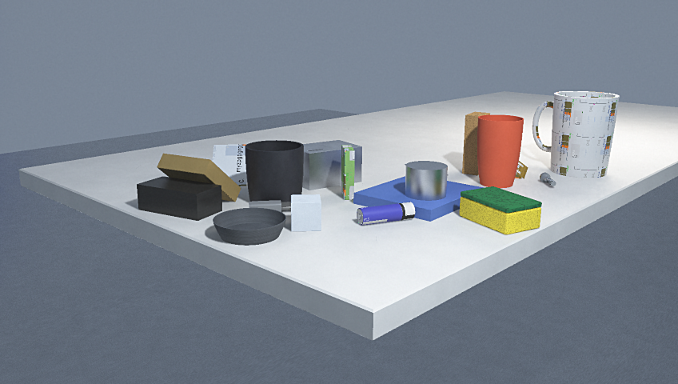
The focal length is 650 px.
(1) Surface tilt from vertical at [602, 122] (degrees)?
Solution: Approximately 2°
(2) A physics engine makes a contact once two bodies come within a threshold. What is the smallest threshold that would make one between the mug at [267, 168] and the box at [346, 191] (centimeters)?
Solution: Approximately 5.5 centimetres
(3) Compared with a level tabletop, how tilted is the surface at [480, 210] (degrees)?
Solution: Approximately 89°
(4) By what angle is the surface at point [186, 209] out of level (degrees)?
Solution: Approximately 90°
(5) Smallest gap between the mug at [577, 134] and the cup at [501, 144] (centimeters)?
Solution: Approximately 9.4 centimetres
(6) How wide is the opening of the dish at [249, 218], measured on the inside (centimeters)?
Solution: Approximately 8.1 centimetres
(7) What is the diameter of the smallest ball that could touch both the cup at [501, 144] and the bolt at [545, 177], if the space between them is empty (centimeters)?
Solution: Approximately 4.2 centimetres
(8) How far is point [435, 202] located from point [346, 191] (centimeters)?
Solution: Approximately 12.9 centimetres
